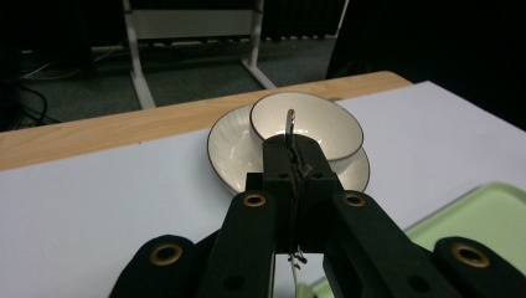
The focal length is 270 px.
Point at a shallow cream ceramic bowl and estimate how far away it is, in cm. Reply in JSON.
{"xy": [324, 122], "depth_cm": 30.4}
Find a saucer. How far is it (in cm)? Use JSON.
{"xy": [235, 154], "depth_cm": 31.0}
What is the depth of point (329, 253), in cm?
7.9
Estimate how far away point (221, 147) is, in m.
0.304
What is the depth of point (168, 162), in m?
0.300
